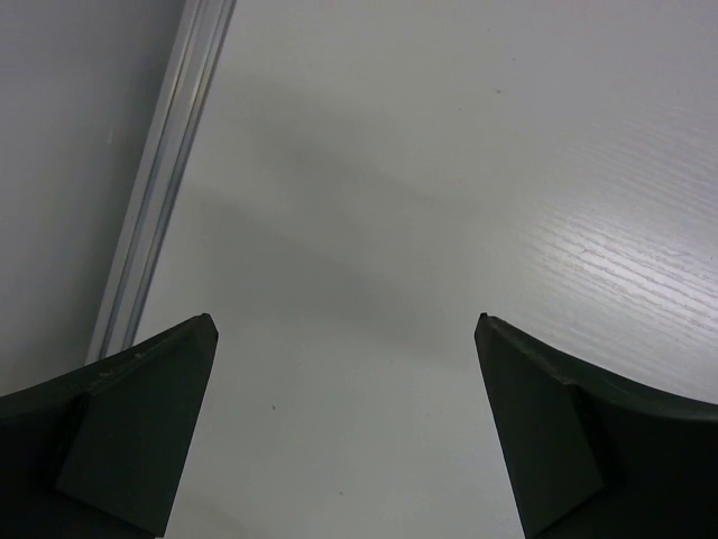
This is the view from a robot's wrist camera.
Prompt: how far behind the spot at pixel (x=109, y=431), depth-wise, is the spot at pixel (x=67, y=357) in cm? No need to be exact.
Response: 30 centimeters.

Prompt: Is it the spot at pixel (x=202, y=338) or the spot at pixel (x=319, y=362) that's farther from the camera?
Response: The spot at pixel (x=319, y=362).

Prompt: Please give distance of the spot at pixel (x=564, y=499) from the spot at pixel (x=202, y=338). Report lengths in cm. No need to be exact.
Response: 11 centimeters.

Prompt: Depth of the spot at pixel (x=564, y=499) from the viewer in cm? No need to be exact.
Response: 8 centimeters.

